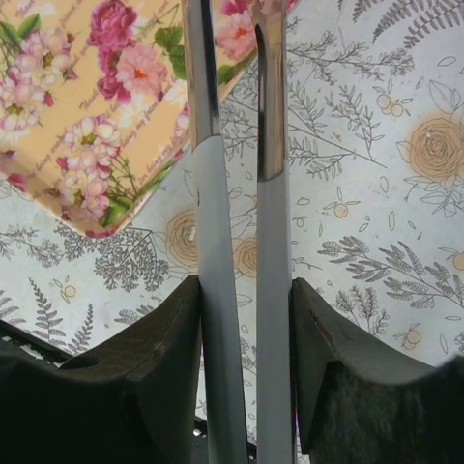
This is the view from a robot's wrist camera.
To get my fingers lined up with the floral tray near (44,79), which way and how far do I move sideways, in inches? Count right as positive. -5.1
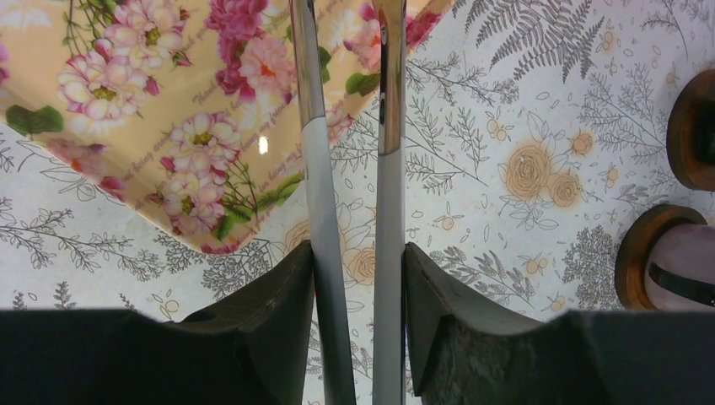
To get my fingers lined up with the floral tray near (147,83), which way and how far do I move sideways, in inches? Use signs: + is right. -4.4
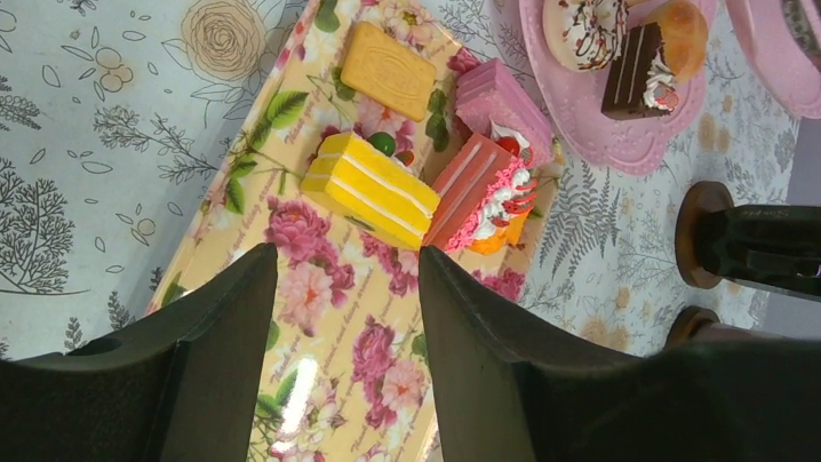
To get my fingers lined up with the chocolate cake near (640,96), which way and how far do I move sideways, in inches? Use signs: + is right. 8.4
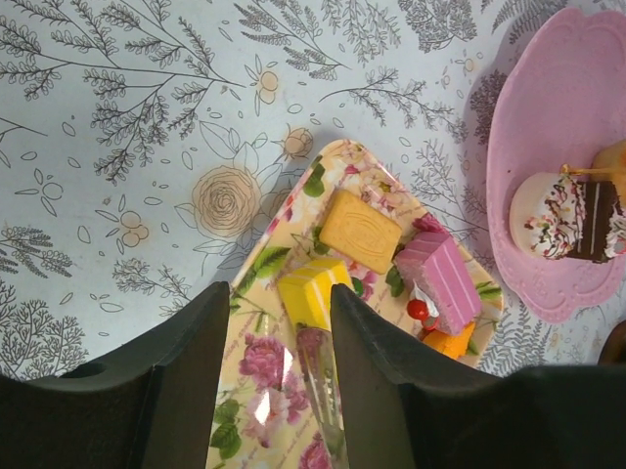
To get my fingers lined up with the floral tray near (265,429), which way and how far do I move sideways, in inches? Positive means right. -0.4
